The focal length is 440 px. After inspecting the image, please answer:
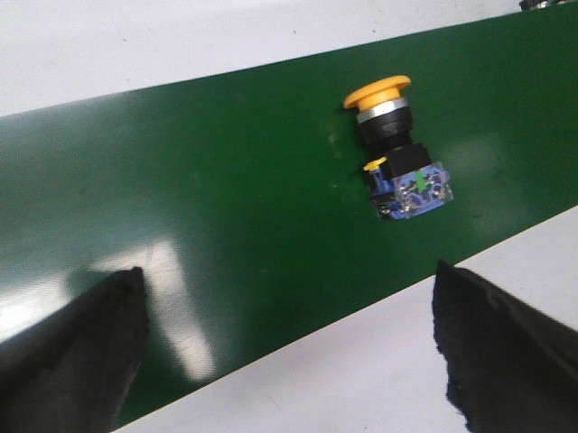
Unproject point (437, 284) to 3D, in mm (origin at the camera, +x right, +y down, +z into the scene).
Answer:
(39, 23, 119)

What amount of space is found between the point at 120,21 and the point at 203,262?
183 mm

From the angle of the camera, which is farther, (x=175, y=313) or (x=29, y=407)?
(x=175, y=313)

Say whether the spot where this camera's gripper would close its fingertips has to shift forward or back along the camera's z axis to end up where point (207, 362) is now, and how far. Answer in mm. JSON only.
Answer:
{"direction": "forward", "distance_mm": 85}

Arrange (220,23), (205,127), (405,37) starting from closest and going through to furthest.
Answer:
1. (205,127)
2. (405,37)
3. (220,23)

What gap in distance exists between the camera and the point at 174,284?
0.659 ft

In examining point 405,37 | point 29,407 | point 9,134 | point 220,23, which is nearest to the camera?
point 29,407

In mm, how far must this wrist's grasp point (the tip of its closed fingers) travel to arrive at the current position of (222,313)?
97

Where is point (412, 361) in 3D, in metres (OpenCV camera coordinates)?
(0.086, 0.114, 0.314)

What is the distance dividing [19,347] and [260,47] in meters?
0.294

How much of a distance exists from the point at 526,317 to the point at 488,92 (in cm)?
22.8

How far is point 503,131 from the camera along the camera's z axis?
10.99 inches

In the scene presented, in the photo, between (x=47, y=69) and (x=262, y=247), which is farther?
(x=47, y=69)

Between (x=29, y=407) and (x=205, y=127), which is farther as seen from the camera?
(x=205, y=127)

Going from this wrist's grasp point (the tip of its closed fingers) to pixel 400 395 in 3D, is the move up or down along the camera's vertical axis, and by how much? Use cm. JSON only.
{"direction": "down", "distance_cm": 10.2}

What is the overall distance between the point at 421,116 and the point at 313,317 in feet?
0.428

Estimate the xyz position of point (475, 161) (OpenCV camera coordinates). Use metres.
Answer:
(0.111, -0.022, 0.268)

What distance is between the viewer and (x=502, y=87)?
0.285 metres

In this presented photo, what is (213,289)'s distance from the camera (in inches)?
8.11

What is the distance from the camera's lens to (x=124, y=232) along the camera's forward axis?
197mm

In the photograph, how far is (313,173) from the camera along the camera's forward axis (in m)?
0.232

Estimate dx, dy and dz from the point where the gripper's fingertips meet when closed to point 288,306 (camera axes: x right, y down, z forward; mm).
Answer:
(0, 20, 101)

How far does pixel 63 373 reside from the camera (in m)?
0.076

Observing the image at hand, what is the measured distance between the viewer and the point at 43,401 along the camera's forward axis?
70mm

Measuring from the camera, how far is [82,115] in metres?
0.199

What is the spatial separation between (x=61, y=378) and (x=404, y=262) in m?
0.194

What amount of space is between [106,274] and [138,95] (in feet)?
0.272
